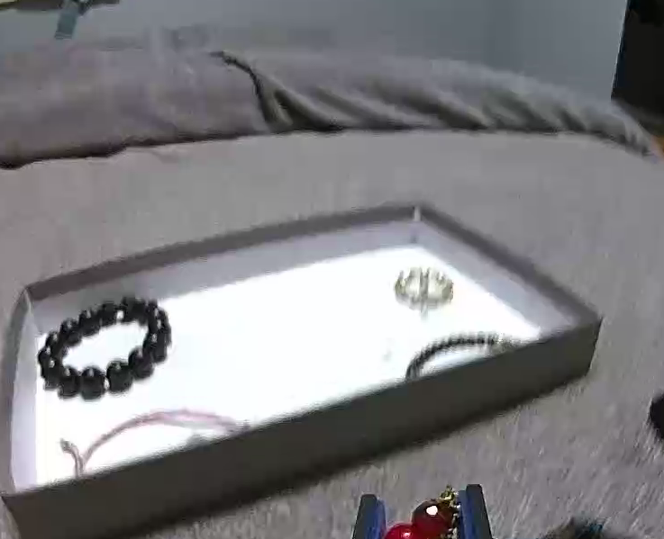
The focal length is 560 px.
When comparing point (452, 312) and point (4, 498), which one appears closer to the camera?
point (4, 498)

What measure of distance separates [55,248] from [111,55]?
79.3 centimetres

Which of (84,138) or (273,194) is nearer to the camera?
(273,194)

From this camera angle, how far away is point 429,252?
0.419 m

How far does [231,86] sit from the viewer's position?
0.790 metres

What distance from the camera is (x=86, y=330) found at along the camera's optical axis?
32.2 cm

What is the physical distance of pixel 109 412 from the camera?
0.258 m

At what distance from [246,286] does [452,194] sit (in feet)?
0.922

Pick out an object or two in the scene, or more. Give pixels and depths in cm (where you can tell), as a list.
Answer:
- dark thin bracelet (454,344)
- pink cord (154,427)
- black bead bracelet (106,349)
- grey shallow box (280,463): 20.7 cm
- gold ornament (424,288): 36.3 cm

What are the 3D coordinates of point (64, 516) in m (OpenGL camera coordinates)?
(-0.102, -0.083, -0.172)

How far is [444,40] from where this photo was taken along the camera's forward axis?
2550 millimetres

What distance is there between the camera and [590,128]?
94.9 cm

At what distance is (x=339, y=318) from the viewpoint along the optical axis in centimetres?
33.5

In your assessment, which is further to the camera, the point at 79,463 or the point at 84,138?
the point at 84,138

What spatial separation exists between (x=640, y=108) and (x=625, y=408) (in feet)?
5.601

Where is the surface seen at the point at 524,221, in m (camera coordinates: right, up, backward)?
(0.180, 0.049, -0.504)

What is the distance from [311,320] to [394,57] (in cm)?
73.3

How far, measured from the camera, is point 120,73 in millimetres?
795
